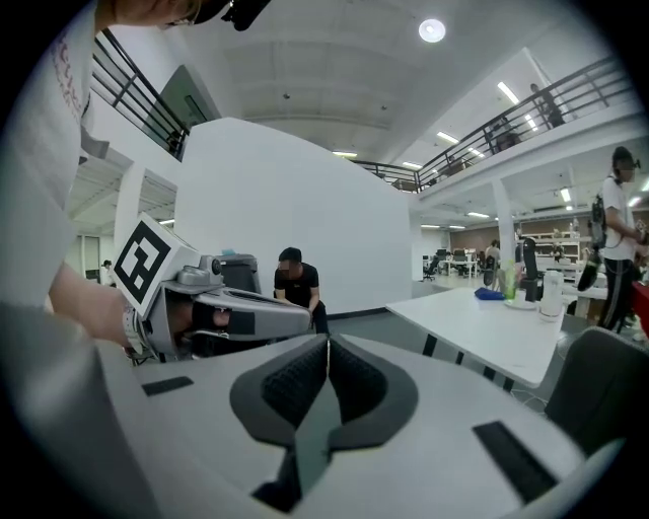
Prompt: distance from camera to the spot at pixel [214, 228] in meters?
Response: Approximately 2.01m

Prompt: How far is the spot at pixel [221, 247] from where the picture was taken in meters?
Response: Approximately 2.04m

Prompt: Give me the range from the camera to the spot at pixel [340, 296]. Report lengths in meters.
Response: Approximately 2.35m

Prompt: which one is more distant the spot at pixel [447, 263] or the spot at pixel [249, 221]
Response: The spot at pixel [447, 263]

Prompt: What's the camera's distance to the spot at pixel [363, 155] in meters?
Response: Approximately 5.92m

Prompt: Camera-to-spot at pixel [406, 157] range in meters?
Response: Approximately 5.39m

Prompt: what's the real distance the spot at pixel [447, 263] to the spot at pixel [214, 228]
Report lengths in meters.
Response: Approximately 7.81m

